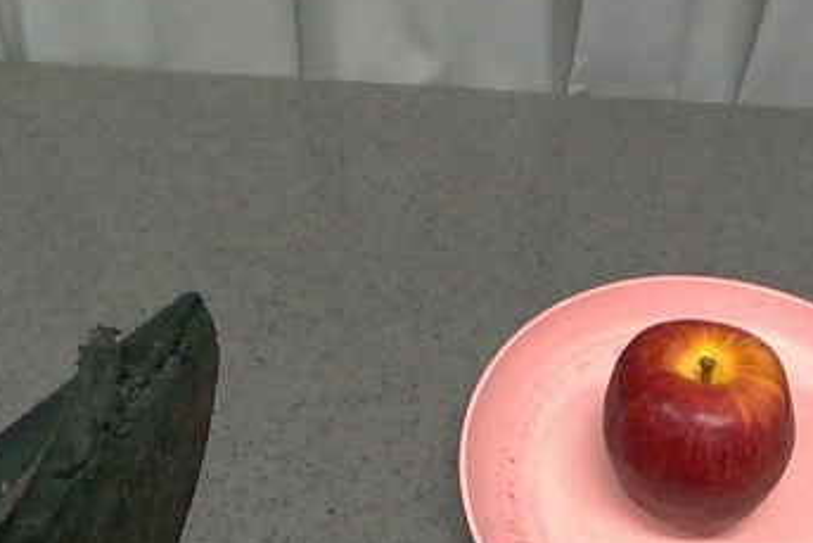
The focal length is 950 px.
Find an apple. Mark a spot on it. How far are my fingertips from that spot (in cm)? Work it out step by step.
Where the fingertips would meet: at (608, 323), depth ≈ 10.2 cm
Apple: at (695, 399), depth ≈ 36.0 cm
Ahead = object depth − fingertip depth = 36.0 − 10.2 = 25.8 cm
Right of the fingertips ≈ 5.9 cm
Down from the fingertips ≈ 7.6 cm
Distance = √(ahead² + right² + down²) = √(25.8² + 5.9² + 7.6²) = 27.5 cm
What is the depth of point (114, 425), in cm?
7.7
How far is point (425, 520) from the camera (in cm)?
39.6
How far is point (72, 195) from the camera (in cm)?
57.3
